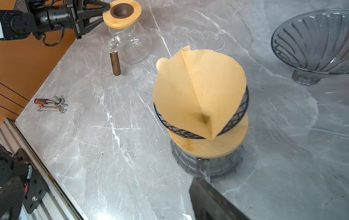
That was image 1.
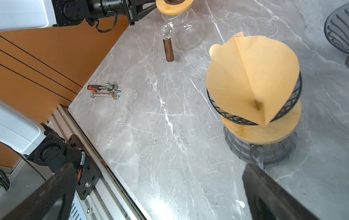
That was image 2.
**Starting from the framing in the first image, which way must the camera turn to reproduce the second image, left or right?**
left

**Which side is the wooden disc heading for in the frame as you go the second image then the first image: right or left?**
left

